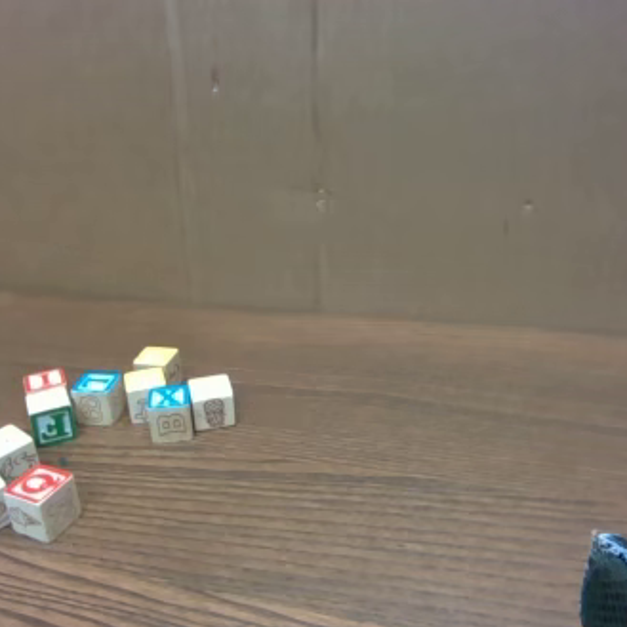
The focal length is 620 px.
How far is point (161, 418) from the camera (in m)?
0.441
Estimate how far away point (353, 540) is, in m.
0.352
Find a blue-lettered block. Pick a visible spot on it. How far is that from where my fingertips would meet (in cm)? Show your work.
Where the fingertips would meet: at (279, 567), depth ≈ 9.5 cm
Blue-lettered block: at (168, 408), depth ≈ 43.8 cm
Forward = object depth - fingertip depth = 43.8 - 9.5 = 34.3 cm
Right of the fingertips ≈ -7.9 cm
Down from the fingertips ≈ 1.4 cm
Straight-line distance = sqrt(forward^2 + right^2 + down^2) = sqrt(34.3^2 + (-7.9)^2 + 1.4^2) = 35.2 cm
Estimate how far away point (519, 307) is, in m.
0.588
